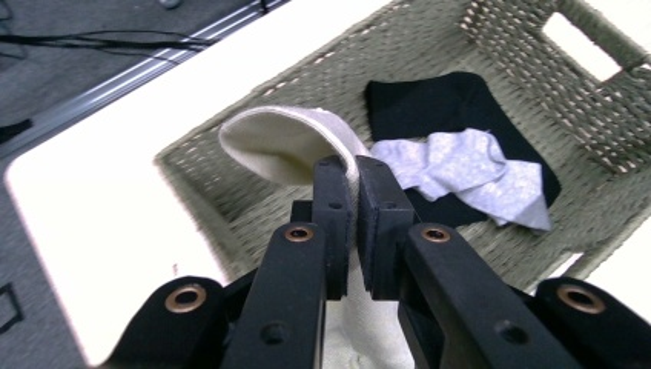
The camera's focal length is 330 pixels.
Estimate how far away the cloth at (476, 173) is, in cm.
33.8
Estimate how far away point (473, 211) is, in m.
0.346
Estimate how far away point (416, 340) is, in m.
0.074
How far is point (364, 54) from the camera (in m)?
0.333
